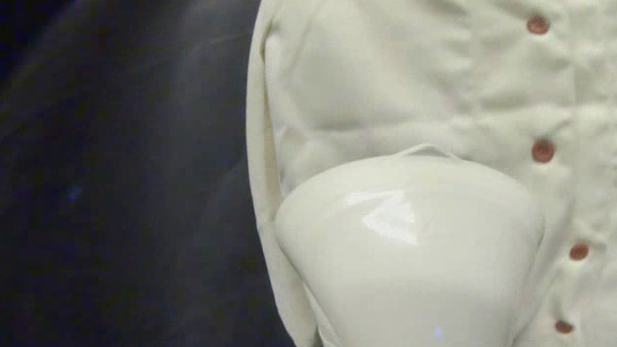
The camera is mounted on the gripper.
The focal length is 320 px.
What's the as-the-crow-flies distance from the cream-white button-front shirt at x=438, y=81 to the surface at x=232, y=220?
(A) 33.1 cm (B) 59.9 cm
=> A
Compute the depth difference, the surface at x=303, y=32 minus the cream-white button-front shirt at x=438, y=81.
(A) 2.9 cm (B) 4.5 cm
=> A
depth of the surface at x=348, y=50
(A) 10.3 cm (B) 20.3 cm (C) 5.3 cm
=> B
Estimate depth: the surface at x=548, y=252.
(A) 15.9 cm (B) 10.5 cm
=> A
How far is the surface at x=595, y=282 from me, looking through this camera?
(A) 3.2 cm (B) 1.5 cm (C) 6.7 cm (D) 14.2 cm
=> D
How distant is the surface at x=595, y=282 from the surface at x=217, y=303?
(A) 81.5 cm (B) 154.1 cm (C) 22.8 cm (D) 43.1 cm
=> D
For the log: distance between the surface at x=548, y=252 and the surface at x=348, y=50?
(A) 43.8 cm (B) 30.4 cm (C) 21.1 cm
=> C
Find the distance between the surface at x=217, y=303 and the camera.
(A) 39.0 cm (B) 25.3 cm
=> A
